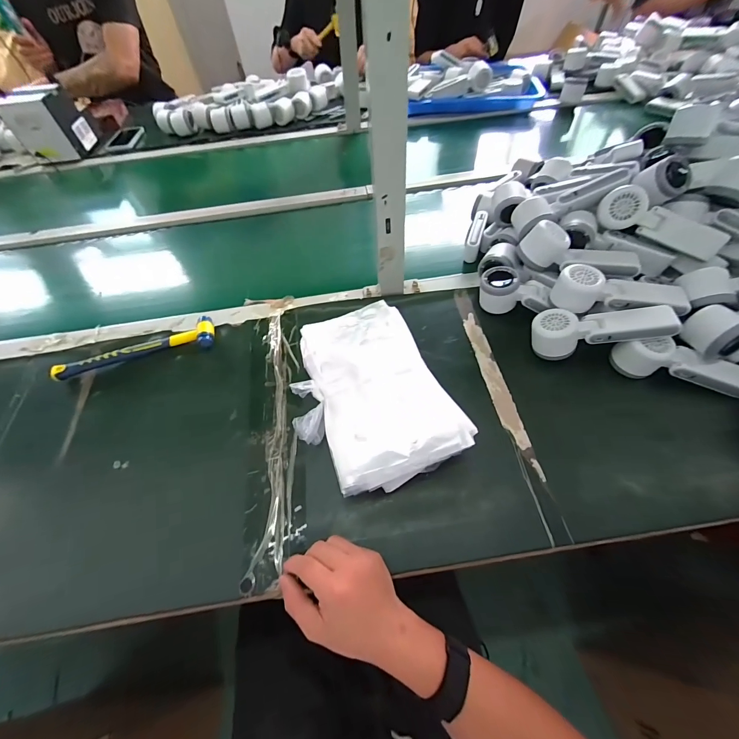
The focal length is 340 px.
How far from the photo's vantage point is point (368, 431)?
1.329 feet

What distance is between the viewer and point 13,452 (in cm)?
48.8

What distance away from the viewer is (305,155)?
111.4cm

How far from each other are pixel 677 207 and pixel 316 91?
3.217 ft

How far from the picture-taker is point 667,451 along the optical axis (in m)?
0.44

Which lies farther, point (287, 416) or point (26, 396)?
point (26, 396)

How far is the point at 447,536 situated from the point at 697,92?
4.237ft

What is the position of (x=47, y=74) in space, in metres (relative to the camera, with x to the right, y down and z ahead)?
(-0.964, -0.884, 1.014)

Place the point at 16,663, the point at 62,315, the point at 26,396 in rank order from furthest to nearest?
the point at 62,315, the point at 16,663, the point at 26,396

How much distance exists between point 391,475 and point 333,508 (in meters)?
0.09

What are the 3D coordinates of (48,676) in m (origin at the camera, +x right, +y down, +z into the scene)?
(-0.891, 0.853, 0.940)

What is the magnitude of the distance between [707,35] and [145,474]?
1.83m

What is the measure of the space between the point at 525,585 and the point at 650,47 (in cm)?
169.6

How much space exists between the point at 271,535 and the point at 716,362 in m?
0.63

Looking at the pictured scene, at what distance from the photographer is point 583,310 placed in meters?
0.47

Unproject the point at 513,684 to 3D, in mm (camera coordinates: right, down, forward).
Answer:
(139, 303, 326)

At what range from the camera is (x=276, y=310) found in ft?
1.93

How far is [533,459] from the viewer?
429 mm

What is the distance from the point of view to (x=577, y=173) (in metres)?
0.60

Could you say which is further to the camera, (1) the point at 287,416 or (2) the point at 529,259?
(2) the point at 529,259

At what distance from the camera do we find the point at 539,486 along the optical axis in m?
0.41

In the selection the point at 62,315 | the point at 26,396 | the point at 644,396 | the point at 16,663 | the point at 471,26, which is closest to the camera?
the point at 644,396

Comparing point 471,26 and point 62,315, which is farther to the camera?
point 62,315
